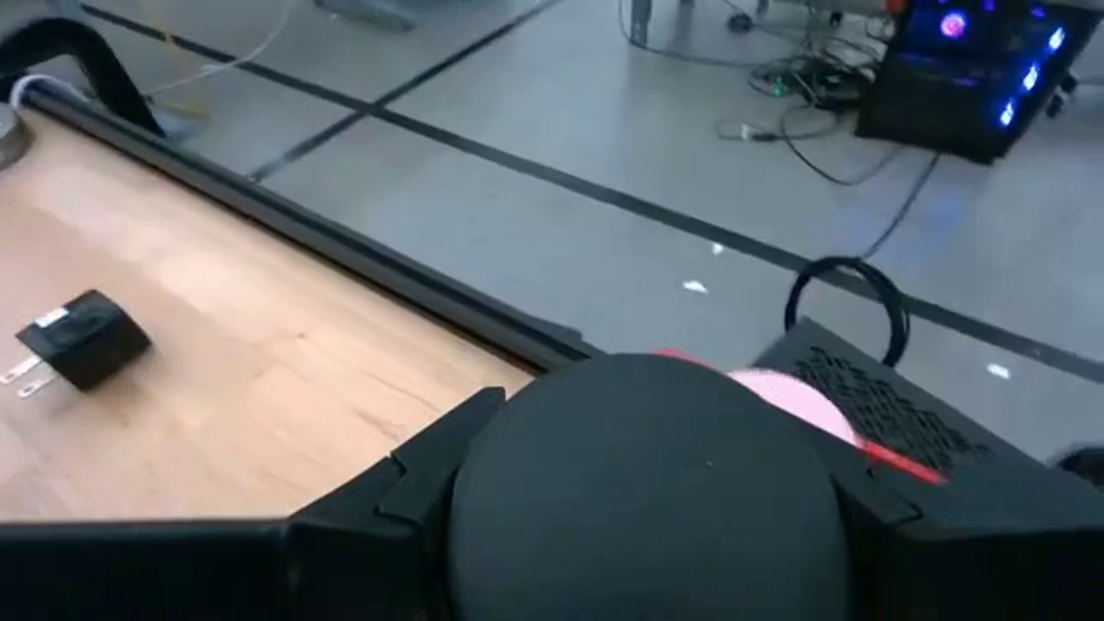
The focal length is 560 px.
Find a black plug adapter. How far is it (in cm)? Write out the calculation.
Position in the image: (87, 337)
Edges: (45, 316), (92, 387)
Span in the image = √((92 − 45)² + (387 − 316)²) = 85 px
Physical span ≈ 4.0 cm
Depth = focal length × physical span / span in the image = 560 × 4.0 / 85 = 26.4 cm
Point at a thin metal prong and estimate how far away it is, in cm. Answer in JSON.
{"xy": [25, 368], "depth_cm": 29.0}
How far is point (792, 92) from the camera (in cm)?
212.3
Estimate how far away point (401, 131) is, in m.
2.032
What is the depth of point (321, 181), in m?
1.843
